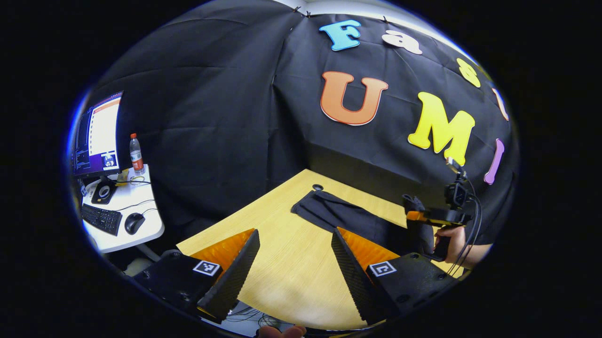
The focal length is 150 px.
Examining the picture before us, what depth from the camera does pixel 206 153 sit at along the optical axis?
2.044 feet

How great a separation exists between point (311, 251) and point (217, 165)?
630mm

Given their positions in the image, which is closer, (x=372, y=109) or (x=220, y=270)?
(x=220, y=270)

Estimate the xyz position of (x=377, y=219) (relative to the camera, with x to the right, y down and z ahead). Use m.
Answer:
(0.296, 0.207, 0.495)

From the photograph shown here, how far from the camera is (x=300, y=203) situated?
54.1 centimetres

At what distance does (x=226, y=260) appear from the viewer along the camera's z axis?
3.21 inches

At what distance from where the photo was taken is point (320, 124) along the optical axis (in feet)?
2.22

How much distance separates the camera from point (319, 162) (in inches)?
30.19

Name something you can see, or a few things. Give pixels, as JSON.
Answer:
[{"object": "glowing monitor", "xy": [96, 136]}]

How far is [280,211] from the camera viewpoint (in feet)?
1.61

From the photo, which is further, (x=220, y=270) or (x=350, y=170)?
(x=350, y=170)

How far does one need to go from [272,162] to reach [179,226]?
30.08 inches

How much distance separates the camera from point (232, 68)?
0.49 metres

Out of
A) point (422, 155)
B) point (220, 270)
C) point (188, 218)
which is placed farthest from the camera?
point (188, 218)

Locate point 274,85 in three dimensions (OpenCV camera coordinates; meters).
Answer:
(-0.136, -0.531, 0.684)

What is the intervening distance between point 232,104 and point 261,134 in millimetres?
249

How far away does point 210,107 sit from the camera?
21.23 inches

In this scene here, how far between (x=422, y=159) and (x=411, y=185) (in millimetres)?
148
